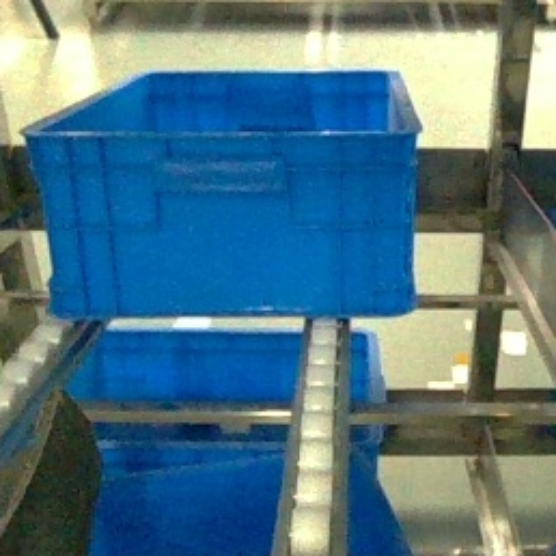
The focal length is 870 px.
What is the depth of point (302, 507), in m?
0.52
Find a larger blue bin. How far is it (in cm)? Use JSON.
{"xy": [167, 369], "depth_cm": 128.4}
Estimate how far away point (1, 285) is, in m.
1.13
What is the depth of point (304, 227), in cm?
71.8
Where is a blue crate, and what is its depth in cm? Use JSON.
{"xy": [205, 195], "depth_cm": 70.3}
